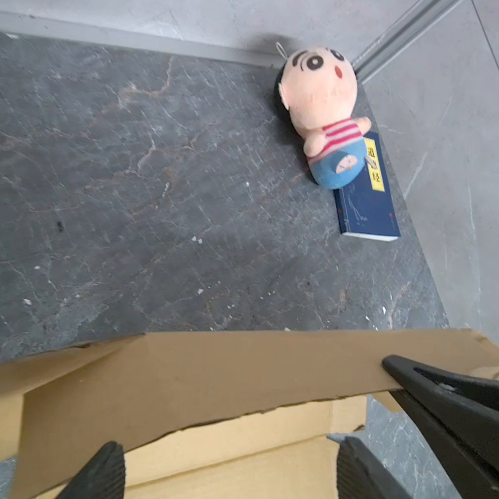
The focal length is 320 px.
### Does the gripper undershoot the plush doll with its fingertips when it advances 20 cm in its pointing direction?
Yes

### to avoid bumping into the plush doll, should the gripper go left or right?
Left

